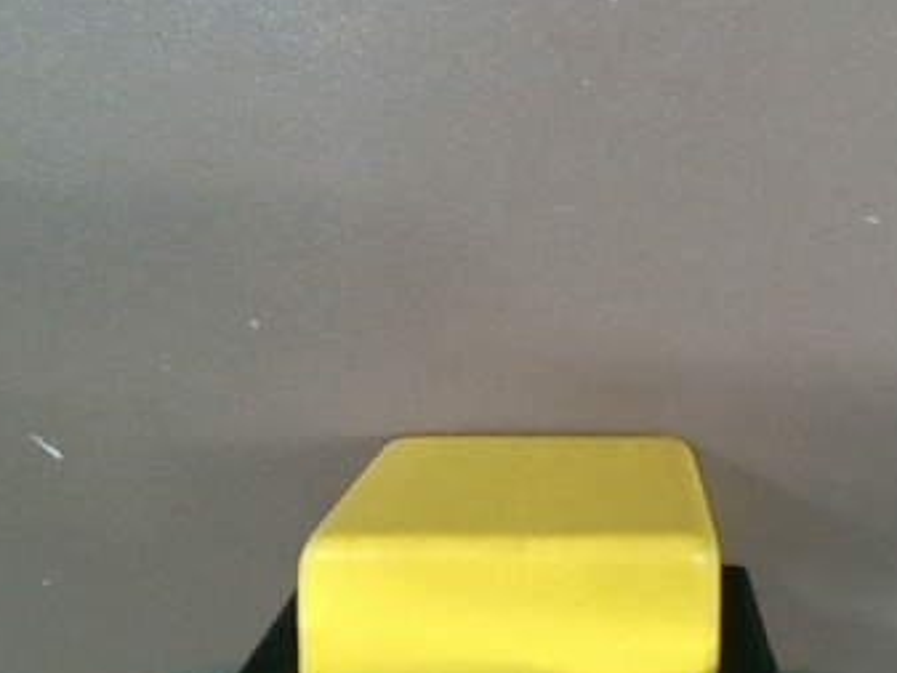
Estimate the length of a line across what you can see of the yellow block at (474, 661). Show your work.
Actual size ≈ 4.8 cm
Opposite edges: (302, 661), (717, 661)
Size in pixels = 717 - 302 = 415 px
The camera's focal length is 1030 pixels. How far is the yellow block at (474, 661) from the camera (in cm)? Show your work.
Depth = focal length × actual size / size in pixels = 1030 × 4.8 / 415 = 11.9 cm
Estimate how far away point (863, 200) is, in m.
0.16
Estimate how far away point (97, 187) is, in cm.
16.9
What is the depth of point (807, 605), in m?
0.17
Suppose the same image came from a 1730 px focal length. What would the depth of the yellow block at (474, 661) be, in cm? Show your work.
Depth = focal length × actual size / size in pixels = 1730 × 4.8 / 415 = 20.0 cm
